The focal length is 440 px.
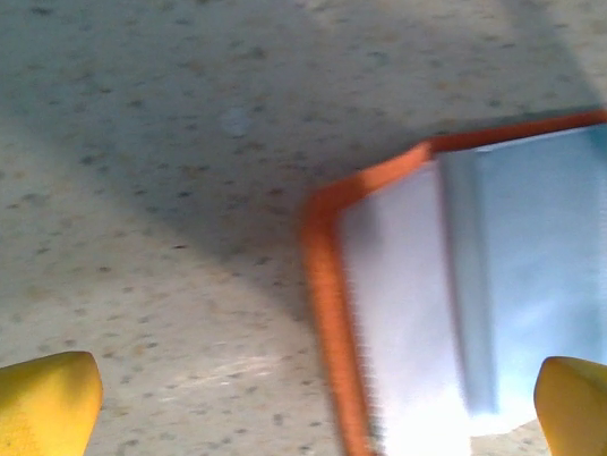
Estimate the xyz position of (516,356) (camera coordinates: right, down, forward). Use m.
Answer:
(0.074, 0.044, 0.151)

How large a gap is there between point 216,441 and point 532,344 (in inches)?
4.36

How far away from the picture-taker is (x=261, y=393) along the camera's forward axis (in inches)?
5.54

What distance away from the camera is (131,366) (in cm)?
13.0

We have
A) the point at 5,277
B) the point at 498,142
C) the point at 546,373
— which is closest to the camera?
the point at 546,373

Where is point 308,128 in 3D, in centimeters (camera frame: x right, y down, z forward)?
(0.2, -2.9, 12.7)

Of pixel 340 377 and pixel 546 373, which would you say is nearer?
pixel 546 373

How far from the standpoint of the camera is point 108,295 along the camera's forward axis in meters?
0.125

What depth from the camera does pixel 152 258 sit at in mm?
125

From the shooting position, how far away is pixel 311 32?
122mm

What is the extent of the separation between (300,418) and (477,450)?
0.236ft

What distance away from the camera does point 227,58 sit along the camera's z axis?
119mm

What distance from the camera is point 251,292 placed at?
0.133 metres

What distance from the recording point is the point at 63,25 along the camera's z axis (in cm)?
10.9

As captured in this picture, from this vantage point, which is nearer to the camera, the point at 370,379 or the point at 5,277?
the point at 5,277

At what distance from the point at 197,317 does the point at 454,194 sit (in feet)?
0.287

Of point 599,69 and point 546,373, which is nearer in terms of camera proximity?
point 546,373

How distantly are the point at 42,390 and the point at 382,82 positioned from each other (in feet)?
0.367

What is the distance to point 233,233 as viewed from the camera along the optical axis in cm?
12.9

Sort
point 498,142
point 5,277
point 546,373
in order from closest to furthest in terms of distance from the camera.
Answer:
point 546,373 → point 5,277 → point 498,142

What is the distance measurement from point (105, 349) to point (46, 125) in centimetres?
6.4

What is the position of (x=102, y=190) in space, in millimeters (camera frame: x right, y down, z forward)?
(-54, -10, 119)
